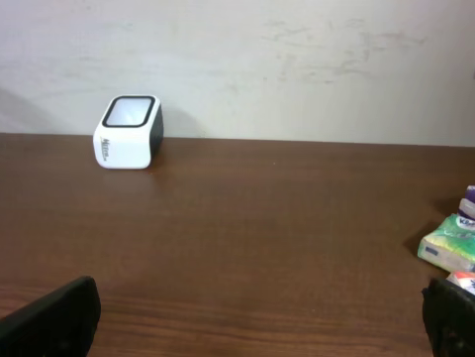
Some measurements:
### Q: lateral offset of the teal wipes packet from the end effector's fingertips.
right 19.6 centimeters

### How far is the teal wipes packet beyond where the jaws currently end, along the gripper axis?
approx. 18.8 centimeters

